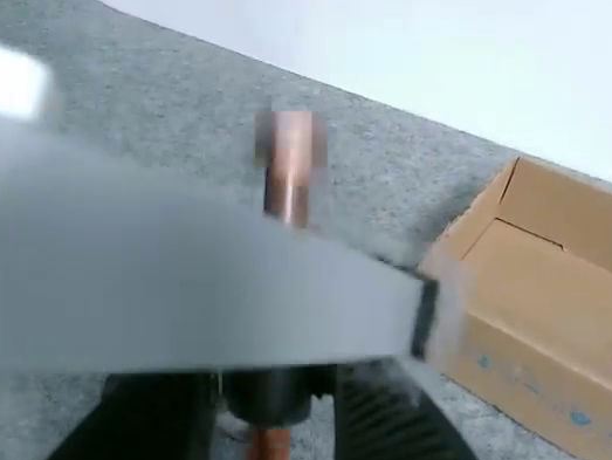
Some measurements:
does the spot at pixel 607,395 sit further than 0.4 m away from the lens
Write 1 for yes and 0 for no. 0
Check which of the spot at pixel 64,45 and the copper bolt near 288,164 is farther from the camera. the spot at pixel 64,45
